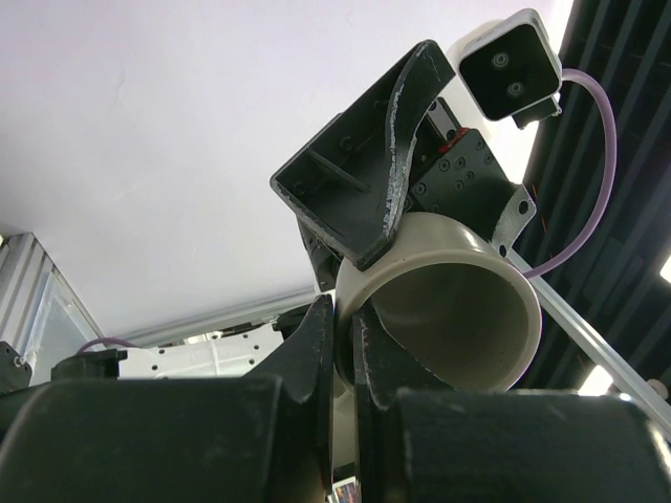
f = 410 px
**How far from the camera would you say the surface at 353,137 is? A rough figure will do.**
It's about 19 cm away.

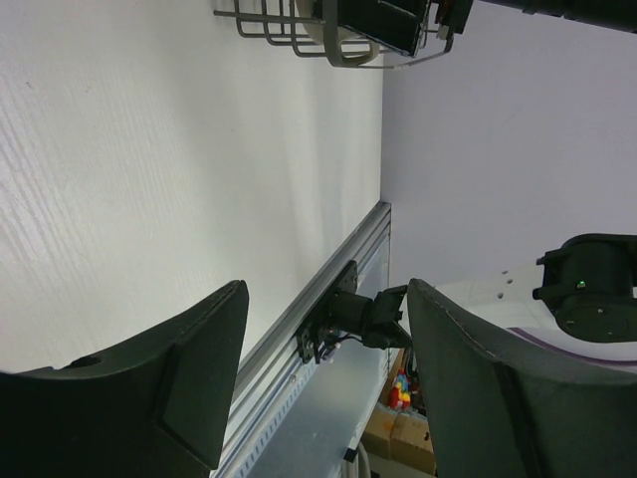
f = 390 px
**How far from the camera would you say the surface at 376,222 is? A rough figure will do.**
It's about 78 cm away.

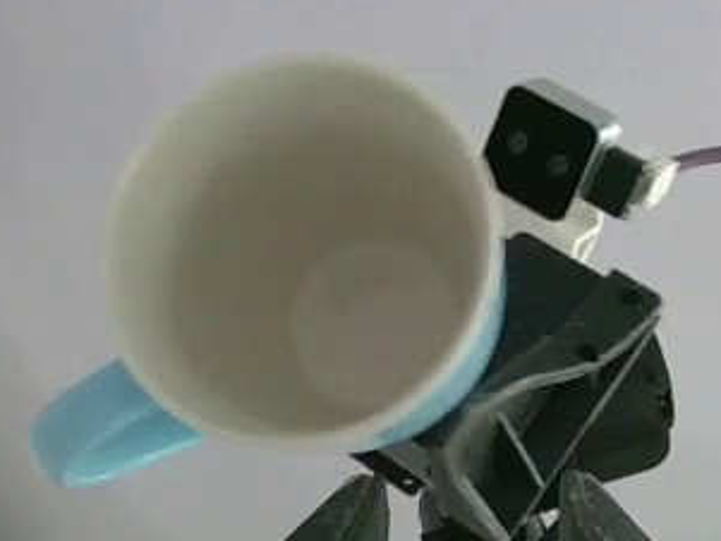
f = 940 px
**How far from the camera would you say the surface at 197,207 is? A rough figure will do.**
It's about 21 cm away.

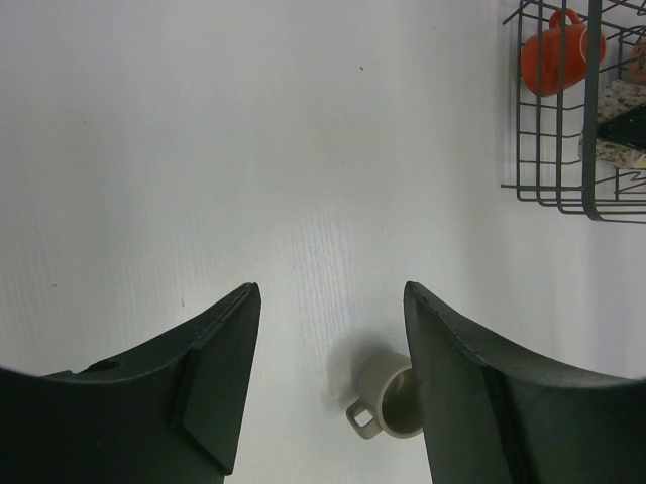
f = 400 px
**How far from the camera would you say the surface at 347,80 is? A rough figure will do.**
It's about 35 cm away.

